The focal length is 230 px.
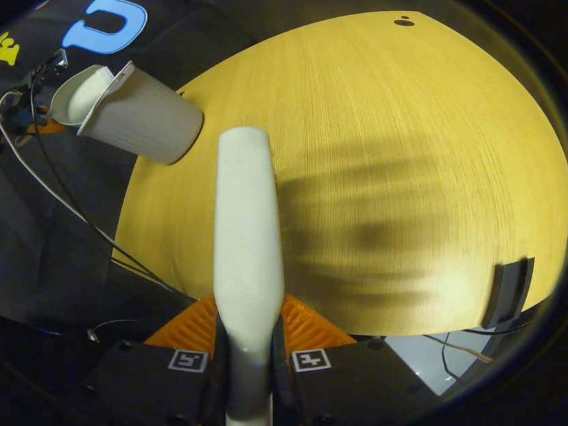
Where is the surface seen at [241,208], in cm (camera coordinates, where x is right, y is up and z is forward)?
(-2.3, 0.2, 11.8)

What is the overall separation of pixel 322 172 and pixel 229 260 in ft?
0.678

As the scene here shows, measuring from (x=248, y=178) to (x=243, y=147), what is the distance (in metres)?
0.027

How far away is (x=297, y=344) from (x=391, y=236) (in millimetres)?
176

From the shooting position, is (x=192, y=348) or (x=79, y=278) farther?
(x=79, y=278)

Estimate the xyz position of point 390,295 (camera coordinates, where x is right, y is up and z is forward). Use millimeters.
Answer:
(118, -98, 200)

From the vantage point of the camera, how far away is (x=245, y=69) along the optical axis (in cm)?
45.4

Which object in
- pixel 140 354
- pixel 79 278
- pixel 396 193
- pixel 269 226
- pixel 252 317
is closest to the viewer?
pixel 140 354

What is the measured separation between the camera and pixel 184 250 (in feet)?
1.208

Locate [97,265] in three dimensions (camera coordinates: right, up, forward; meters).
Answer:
(-0.767, -0.265, 0.651)

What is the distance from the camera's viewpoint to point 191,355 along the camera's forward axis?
62 mm

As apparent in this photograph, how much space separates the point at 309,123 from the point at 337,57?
0.196 m

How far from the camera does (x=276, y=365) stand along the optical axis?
0.070m

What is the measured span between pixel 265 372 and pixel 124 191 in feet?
2.906

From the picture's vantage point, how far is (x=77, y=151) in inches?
20.17

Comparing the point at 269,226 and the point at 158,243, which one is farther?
the point at 158,243

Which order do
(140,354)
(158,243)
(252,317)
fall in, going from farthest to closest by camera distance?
(158,243)
(252,317)
(140,354)

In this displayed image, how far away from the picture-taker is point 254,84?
0.411m

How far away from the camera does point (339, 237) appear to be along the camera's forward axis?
0.246 meters

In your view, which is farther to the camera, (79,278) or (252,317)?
(79,278)

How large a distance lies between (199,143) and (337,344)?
484 mm

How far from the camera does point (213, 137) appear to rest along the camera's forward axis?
1.367ft

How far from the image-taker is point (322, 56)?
0.335 meters
